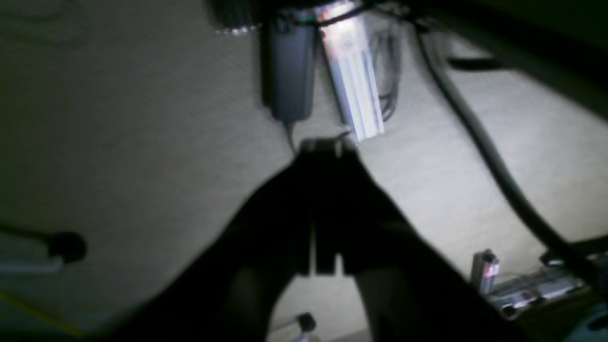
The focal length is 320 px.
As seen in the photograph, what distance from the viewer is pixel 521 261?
120.5cm

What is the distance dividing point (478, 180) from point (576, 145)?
0.294 metres

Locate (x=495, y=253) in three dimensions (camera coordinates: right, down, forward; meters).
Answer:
(0.729, 0.314, 1.139)

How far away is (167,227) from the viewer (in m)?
0.800

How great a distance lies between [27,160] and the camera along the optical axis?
2.080ft

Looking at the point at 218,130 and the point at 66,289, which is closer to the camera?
the point at 218,130

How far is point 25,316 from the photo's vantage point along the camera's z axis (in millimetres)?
936

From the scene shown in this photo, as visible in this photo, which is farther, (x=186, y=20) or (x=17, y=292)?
(x=17, y=292)

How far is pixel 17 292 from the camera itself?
34.10 inches

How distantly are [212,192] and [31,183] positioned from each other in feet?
1.134

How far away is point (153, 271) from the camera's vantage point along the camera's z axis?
2.940ft

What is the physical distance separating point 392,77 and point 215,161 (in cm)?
40.7

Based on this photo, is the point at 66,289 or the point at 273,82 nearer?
the point at 273,82

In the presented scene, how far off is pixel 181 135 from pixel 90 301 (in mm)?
658

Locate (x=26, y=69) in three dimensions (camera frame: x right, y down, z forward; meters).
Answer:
(-0.435, -0.159, 0.535)

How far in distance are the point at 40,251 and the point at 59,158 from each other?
0.296m

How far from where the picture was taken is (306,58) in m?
0.562

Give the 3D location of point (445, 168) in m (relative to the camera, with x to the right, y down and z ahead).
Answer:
(0.383, -0.005, 0.835)

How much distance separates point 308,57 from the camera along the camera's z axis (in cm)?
56.4

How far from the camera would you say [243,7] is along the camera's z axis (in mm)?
506

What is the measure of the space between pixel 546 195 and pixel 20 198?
140.7 centimetres
